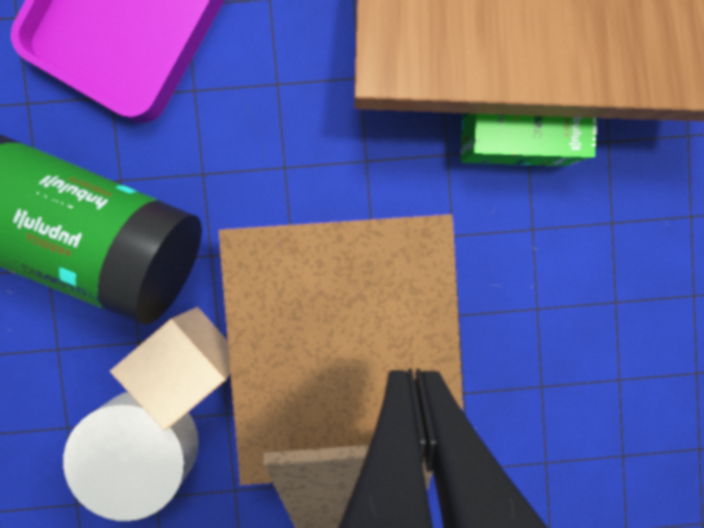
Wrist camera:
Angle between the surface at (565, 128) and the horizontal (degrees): 0
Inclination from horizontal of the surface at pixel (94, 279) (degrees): 23
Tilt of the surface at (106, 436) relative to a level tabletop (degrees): 0
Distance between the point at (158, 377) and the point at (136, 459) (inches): 2
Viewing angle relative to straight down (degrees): 3
